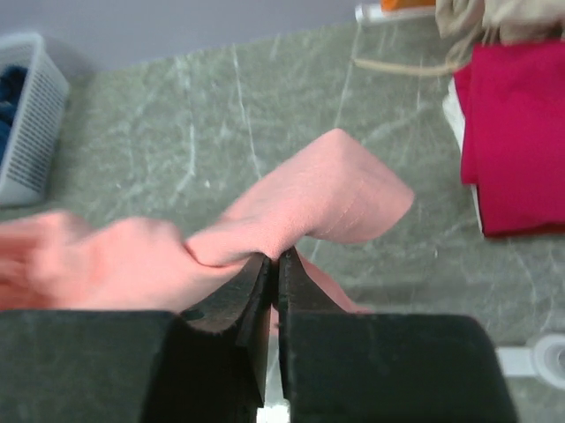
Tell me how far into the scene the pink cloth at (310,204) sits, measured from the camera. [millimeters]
I'd say 150 mm.
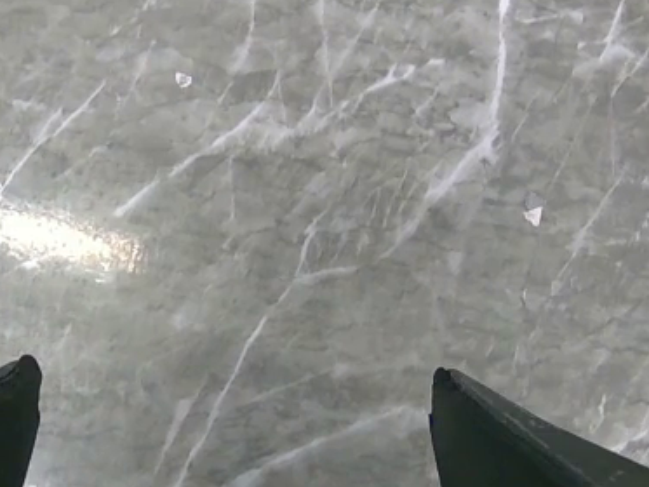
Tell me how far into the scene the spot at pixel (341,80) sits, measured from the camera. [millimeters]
I'd say 320 mm.
